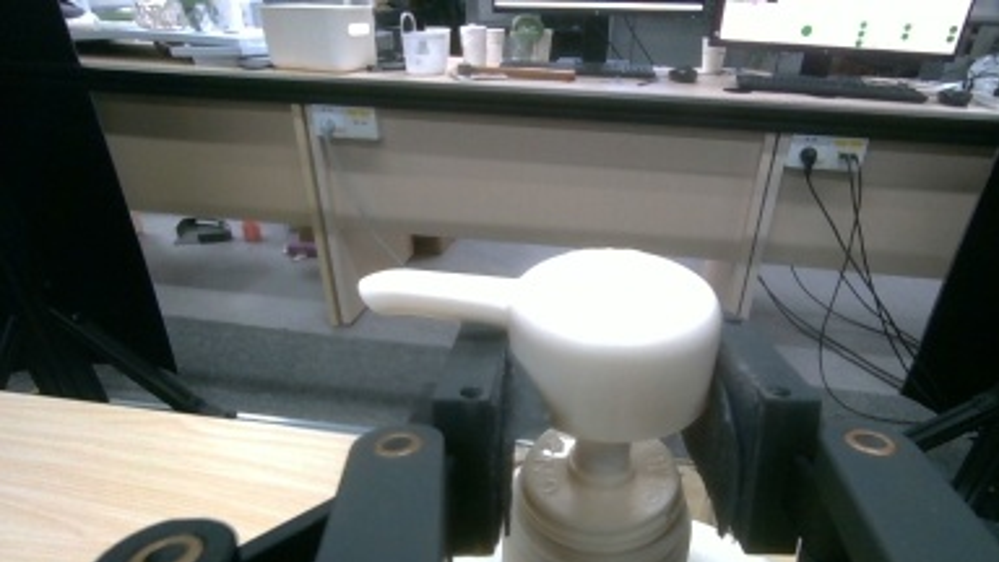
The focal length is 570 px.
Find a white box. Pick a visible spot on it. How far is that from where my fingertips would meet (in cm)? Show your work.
Where the fingertips would meet: at (595, 345), depth ≈ 11.2 cm
White box: at (318, 35), depth ≈ 135.9 cm
Forward = object depth − fingertip depth = 135.9 − 11.2 = 124.7 cm
Right of the fingertips ≈ -57.1 cm
Down from the fingertips ≈ -67.6 cm
Distance = √(forward² + right² + down²) = √(124.7² + (-57.1)² + (-67.6)²) = 152.9 cm
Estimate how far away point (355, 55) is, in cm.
141.1
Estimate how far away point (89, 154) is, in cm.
106.7
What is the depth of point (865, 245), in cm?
140.0
